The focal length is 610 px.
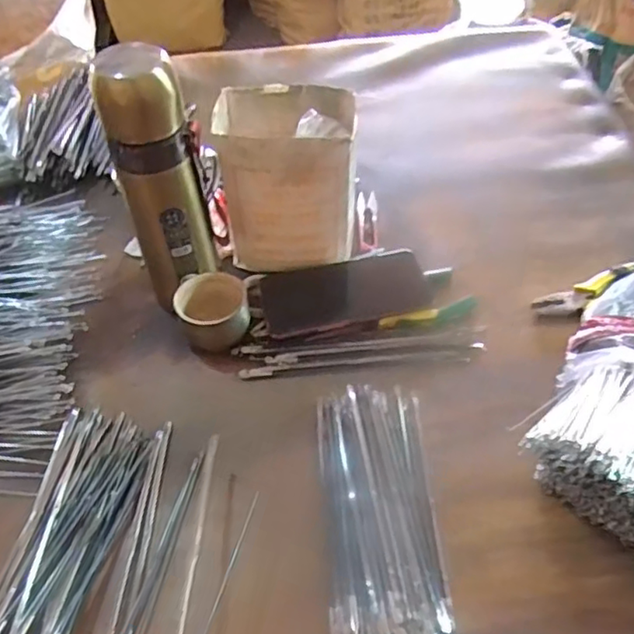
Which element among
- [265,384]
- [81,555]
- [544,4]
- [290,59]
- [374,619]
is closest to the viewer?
[374,619]

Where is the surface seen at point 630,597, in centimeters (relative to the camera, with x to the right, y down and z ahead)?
(21.0, 18.8, 41.2)

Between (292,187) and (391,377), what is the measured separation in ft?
0.607

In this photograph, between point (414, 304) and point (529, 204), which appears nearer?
point (414, 304)

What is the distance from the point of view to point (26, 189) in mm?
713

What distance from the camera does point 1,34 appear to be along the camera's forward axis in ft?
4.303

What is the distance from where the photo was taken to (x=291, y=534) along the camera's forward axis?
0.442 metres

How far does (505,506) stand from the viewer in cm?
45.1

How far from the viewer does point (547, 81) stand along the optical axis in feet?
2.728

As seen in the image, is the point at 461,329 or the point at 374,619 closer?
the point at 374,619

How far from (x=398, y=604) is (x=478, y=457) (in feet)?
0.453

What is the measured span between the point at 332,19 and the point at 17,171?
5.763 feet

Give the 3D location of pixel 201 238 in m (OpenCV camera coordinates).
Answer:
(-0.103, -0.070, 0.548)

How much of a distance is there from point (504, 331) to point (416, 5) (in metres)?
1.821

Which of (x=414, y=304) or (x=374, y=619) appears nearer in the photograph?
(x=374, y=619)

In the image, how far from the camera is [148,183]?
497 mm

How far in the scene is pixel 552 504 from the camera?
45.4 cm

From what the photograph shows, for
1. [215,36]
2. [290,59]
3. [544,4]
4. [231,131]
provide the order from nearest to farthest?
[231,131], [290,59], [544,4], [215,36]

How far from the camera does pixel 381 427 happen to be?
19.09 inches

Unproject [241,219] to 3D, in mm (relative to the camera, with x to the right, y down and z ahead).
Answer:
(-71, -91, 573)

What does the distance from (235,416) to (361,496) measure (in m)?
0.129

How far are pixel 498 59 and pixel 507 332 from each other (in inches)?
19.96

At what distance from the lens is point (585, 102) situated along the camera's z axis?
81.2 centimetres
